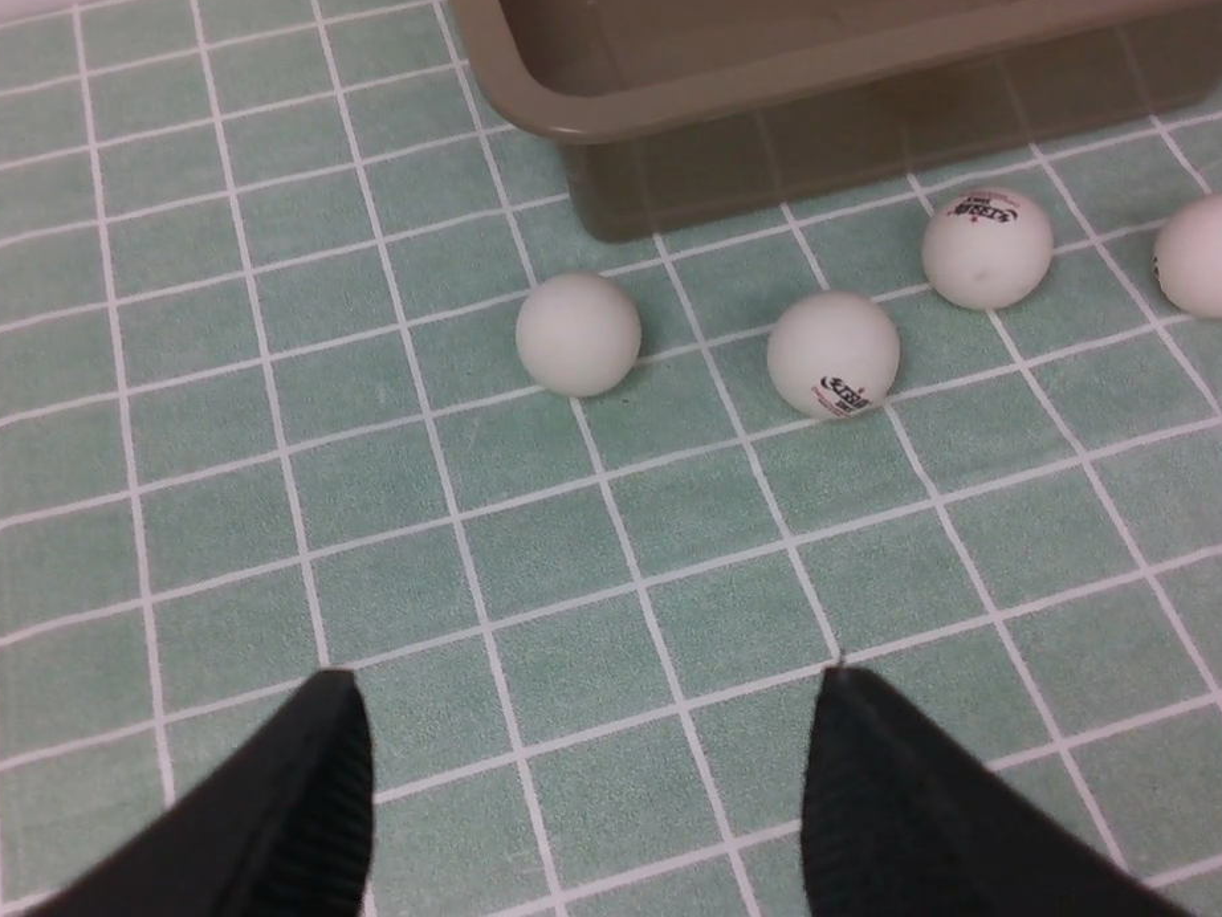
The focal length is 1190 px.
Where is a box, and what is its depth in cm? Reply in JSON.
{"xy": [734, 86], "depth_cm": 33.9}
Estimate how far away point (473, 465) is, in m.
0.38
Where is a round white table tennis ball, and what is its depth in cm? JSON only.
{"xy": [835, 351], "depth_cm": 35.9}
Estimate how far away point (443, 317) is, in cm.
41.5
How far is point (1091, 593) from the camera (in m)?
0.35
